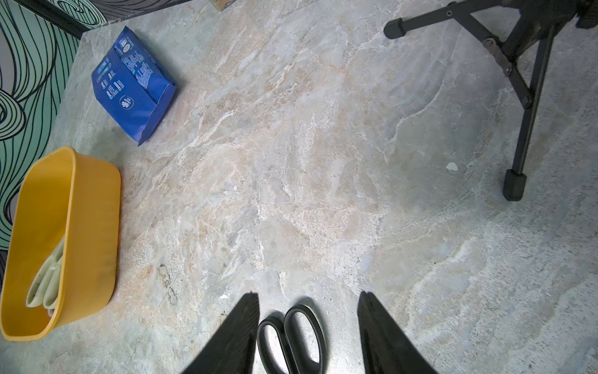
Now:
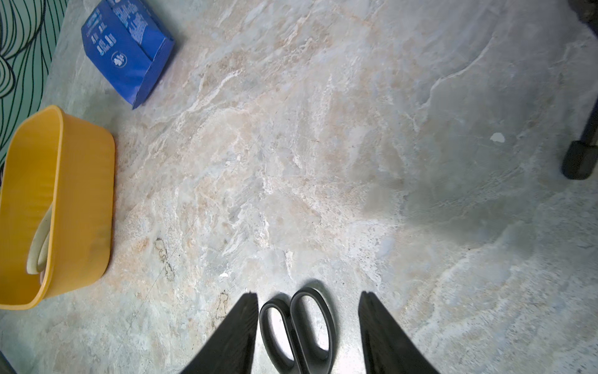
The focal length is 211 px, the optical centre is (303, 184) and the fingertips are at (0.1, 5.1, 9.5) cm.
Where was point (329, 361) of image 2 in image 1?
[320, 372]
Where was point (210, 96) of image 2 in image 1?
[209, 133]
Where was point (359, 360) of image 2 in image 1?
[347, 369]
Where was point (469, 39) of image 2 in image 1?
[424, 85]
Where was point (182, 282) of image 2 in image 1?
[185, 305]
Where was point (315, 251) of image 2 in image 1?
[305, 271]
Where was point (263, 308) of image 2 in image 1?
[260, 325]
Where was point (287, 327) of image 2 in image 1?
[282, 342]
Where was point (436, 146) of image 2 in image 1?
[403, 175]
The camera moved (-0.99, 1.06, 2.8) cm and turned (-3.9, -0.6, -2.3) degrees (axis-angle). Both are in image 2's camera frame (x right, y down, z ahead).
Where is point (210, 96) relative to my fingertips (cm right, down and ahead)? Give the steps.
Match in image 1: (209, 133)
Lens distortion: small, but non-square pixels can throw off triangulation
Estimated depth ≈ 26.1 cm
Right of the camera ≈ -11.5 cm
Down from the camera ≈ -10.2 cm
Offset = (right, down, depth) − fingertips = (-11.5, -10.2, 26.1) − (0.1, 5.1, 9.5) = (-11.6, -15.3, 16.6) cm
Between the fingers? no
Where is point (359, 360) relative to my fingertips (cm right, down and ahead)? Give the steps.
Match in image 1: (347, 369)
Lens distortion: small
Without the rotation = (347, 369) rotated by (3.9, 0.6, 2.3) degrees = (340, 347)
Disparity in x = 340 − 359 = -19 px
Pixels from centre = 340 − 303 = 37 px
Depth = (focal length × move right − pixels from centre × move ahead) ÷ disparity = (211 × (-0.99) − 37 × 2.8) ÷ (-19) = (-208.89 − 103.6) ÷ (-19) = -312.49 ÷ (-19) = 16.4 cm
Right of the camera ≈ 4.4 cm
Down from the camera ≈ 12.8 cm
Offset = (right, down, depth) − fingertips = (4.4, 12.8, 16.4) − (0.1, 5.1, 9.5) = (4.3, 7.7, 6.9) cm
Between the fingers? no
